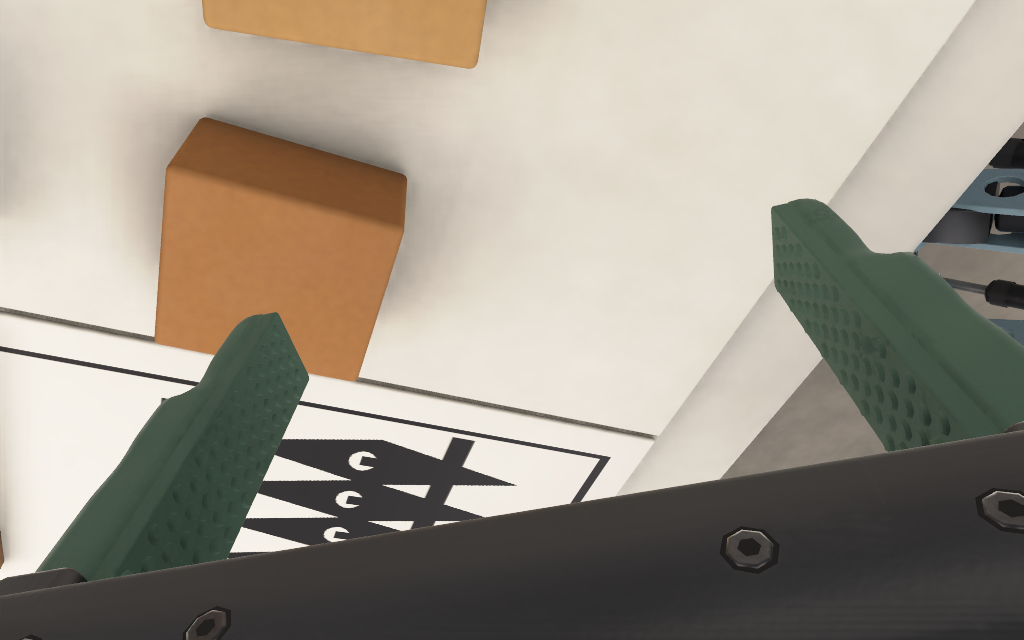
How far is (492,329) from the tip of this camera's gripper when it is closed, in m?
0.219

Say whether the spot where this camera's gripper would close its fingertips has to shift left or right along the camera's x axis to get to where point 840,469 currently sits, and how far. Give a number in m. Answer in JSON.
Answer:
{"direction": "right", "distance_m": 0.028}

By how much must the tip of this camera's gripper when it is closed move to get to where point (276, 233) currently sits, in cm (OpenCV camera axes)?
(-9.6, -2.9, 11.2)

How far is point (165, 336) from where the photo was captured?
292 millimetres

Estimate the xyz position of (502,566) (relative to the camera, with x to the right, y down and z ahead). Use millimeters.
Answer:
(-1, 23, 61)

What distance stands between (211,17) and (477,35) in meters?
0.085

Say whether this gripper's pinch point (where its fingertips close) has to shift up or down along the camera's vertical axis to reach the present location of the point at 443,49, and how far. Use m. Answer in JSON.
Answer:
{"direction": "up", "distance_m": 0.087}

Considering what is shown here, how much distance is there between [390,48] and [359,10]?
15 mm

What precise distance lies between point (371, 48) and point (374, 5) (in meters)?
0.014

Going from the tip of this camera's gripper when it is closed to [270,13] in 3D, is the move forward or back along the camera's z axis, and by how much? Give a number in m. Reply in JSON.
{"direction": "forward", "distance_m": 0.063}

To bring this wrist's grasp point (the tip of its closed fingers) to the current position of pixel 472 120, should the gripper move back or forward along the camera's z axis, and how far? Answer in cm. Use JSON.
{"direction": "forward", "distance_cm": 14.3}

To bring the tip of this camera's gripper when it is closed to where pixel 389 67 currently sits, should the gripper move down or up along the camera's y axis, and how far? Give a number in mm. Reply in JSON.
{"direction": "up", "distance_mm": 100}

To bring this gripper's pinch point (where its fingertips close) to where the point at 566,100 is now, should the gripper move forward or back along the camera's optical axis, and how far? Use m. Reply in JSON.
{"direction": "forward", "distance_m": 0.141}

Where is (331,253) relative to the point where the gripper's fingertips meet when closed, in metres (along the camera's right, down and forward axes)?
(-0.076, -0.022, 0.121)

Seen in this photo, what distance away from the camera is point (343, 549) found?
2.67 inches

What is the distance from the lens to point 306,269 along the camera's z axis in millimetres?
277

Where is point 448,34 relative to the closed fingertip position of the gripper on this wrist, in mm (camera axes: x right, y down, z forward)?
(-24, -91, 72)

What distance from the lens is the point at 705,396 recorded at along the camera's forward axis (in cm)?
45.6

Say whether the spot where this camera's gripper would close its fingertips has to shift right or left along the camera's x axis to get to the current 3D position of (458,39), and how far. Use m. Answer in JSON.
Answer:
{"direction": "left", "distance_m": 0.020}

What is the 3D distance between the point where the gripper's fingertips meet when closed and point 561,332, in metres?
0.226
